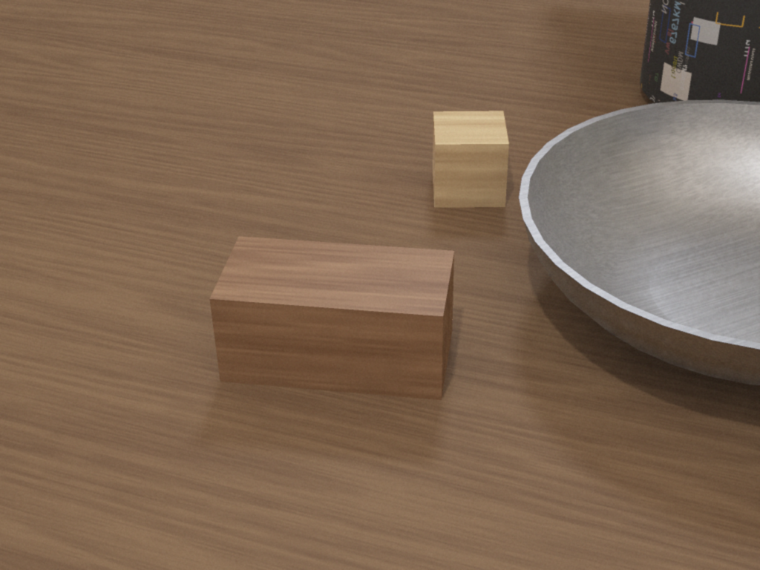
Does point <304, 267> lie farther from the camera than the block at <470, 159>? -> No.
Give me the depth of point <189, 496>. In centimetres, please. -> 34.2cm.
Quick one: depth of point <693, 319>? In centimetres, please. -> 40.5cm.
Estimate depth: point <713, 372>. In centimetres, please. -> 35.0cm.
